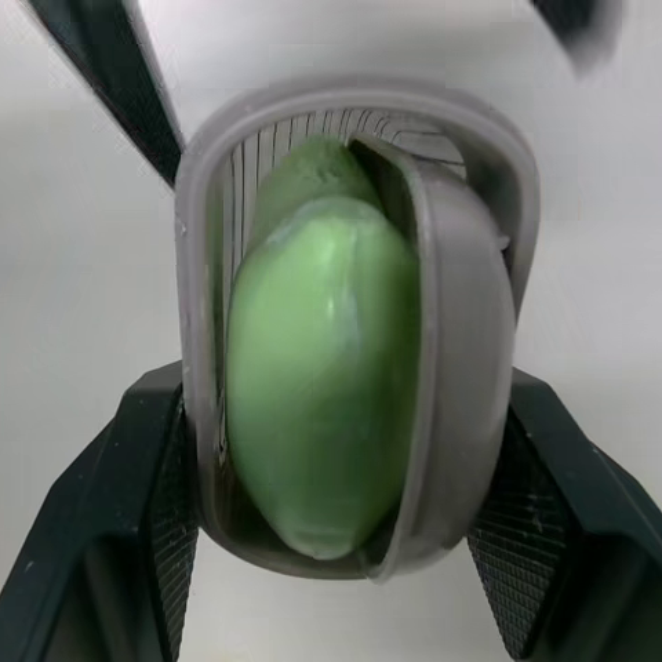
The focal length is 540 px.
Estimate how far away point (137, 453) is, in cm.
6.1
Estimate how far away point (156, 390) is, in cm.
7.0
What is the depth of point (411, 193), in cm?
6.1
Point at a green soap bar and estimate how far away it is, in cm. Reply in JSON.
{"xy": [317, 359], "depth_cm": 5.8}
